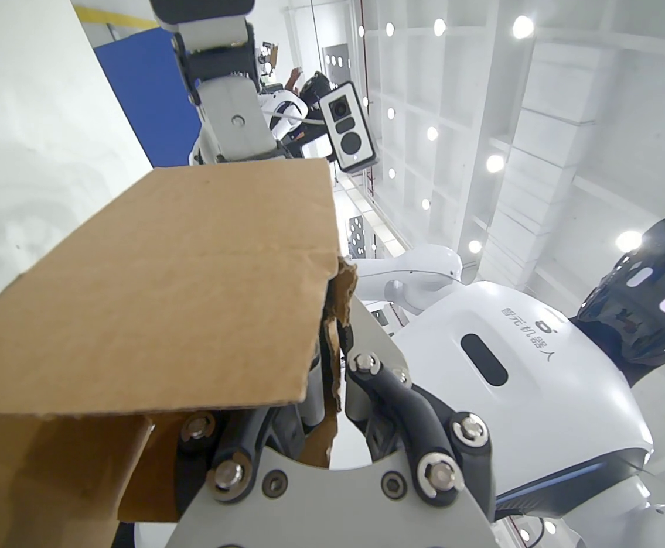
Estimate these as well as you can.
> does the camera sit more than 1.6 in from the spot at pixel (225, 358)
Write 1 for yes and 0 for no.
1
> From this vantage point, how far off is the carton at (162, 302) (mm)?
63 mm
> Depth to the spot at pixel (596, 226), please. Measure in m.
4.715 m
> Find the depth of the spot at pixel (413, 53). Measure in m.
5.774 m
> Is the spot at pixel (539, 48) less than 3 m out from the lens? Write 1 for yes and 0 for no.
0
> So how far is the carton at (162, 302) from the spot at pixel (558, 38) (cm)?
691.0 cm
